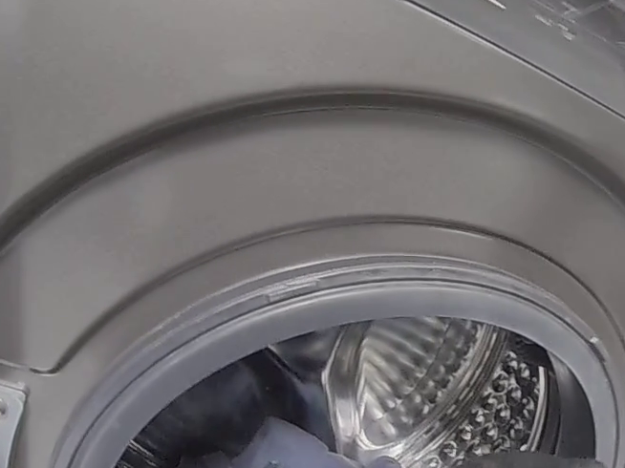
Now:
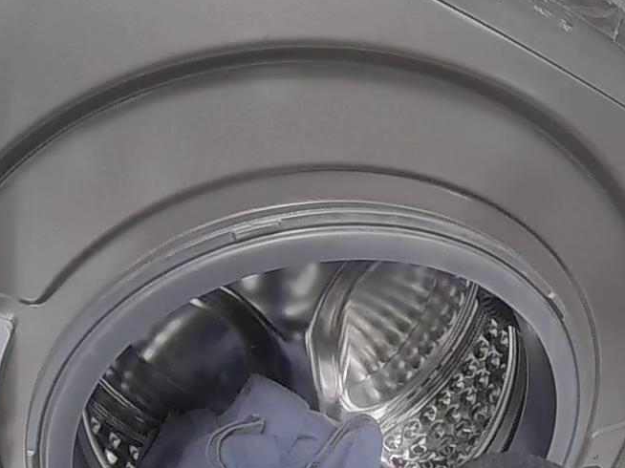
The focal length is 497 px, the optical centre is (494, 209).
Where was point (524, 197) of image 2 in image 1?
[567, 241]
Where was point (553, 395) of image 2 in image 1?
[592, 438]
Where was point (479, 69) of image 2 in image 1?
[525, 111]
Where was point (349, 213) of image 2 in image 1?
[390, 268]
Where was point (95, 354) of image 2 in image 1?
[117, 427]
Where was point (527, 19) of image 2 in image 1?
[572, 57]
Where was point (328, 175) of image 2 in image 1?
[366, 228]
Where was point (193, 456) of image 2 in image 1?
out of view
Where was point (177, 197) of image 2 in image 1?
[204, 256]
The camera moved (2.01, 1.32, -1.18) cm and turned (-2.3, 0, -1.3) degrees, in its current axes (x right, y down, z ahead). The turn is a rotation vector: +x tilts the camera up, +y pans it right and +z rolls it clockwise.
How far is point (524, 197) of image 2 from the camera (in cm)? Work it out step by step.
In image 1: (567, 241)
Lens distortion: small
Without the rotation = (567, 241) rotated by (2.3, 0, 1.3) degrees = (566, 223)
Disparity in x = 566 - 524 = 42 px
Pixels from centre = 566 - 494 = 72 px
Depth = (focal length * move right - pixels from centre * move ahead) / disparity = (497 * 2.01 - 72 * (-1.18)) / 42 = (998.97 - (-84.96)) / 42 = 1083.93 / 42 = 25.8 cm
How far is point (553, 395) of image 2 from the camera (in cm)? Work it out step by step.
In image 1: (592, 438)
Lens distortion: too large to triangulate
Depth: about 30.5 cm
